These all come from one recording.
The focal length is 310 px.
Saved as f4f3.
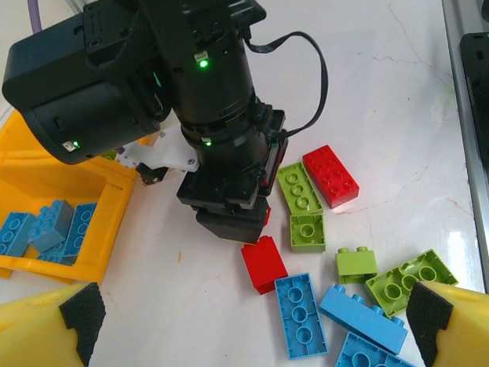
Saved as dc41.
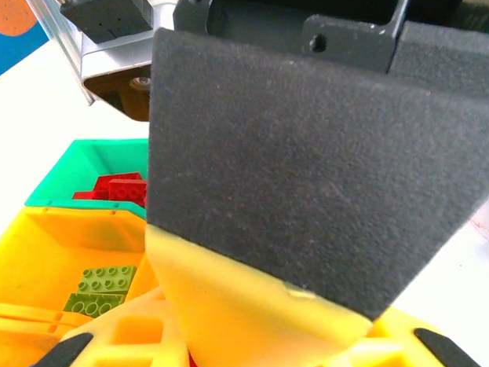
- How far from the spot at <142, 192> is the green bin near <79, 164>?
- 103 millimetres
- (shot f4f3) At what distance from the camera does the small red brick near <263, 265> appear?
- 276 millimetres
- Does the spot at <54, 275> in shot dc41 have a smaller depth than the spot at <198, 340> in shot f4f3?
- no
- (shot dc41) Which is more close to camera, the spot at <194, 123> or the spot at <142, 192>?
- the spot at <194, 123>
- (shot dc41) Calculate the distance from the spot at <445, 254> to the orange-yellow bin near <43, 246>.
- 478 millimetres
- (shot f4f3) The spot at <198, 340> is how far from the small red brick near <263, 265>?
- 92 millimetres
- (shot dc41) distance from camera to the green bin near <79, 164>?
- 437 millimetres
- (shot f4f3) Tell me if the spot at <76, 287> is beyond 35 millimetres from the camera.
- yes
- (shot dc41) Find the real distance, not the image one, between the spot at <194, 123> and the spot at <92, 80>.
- 87 millimetres
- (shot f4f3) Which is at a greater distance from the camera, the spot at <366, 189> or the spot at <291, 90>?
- the spot at <291, 90>
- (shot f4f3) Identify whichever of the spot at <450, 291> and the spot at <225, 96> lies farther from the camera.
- the spot at <225, 96>
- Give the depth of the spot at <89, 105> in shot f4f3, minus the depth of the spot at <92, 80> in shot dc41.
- 55 millimetres
